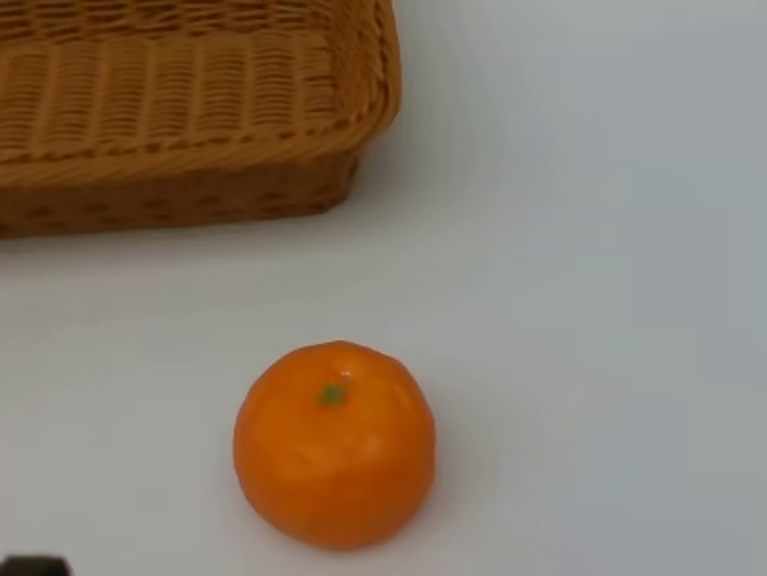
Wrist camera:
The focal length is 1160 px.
Before the grasp: does the tangerine at (335, 443) fit within a 52 mm grip aperture? -> no
The tangerine at (335, 443) is how far from the camera, in millimeters? Leave out the unit. -> 388
